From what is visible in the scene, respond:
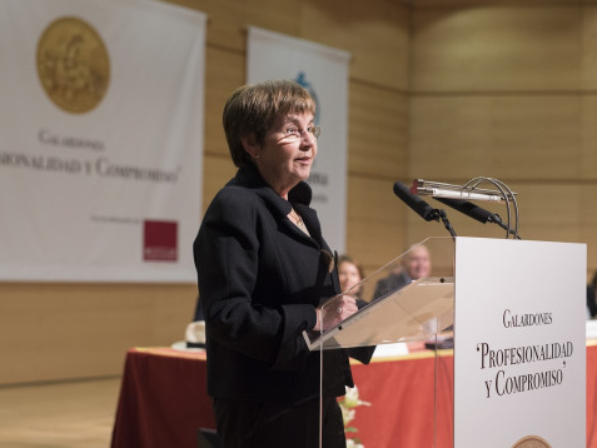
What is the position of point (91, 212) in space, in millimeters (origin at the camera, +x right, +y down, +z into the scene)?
(-1783, -103, 8203)

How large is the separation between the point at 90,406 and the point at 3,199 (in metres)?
1.84

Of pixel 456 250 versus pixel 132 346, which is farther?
pixel 132 346

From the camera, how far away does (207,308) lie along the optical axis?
179 cm

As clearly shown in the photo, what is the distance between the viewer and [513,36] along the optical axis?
11.5 metres

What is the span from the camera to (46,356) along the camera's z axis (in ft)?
26.5

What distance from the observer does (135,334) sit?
879cm

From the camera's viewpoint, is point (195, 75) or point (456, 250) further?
point (195, 75)

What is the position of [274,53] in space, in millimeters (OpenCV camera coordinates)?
(-248, -1780, 9948)

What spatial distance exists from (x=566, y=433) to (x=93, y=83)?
22.1ft

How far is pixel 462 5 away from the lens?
462 inches

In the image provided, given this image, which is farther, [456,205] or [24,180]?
[24,180]

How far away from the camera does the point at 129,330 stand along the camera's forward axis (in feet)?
28.6

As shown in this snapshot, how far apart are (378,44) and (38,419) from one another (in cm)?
678

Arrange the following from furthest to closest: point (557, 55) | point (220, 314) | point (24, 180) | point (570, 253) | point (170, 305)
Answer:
point (557, 55)
point (170, 305)
point (24, 180)
point (570, 253)
point (220, 314)

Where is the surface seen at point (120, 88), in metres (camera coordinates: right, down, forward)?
(-1.58, -1.21, 8.46)

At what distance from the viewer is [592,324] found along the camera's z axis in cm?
546

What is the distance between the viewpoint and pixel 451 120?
11.7 meters

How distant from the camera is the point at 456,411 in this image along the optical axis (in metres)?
1.80

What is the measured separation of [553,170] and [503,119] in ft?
2.79

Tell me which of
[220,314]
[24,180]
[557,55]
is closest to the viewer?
[220,314]

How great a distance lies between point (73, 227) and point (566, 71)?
632 centimetres

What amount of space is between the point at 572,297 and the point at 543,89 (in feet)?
31.4
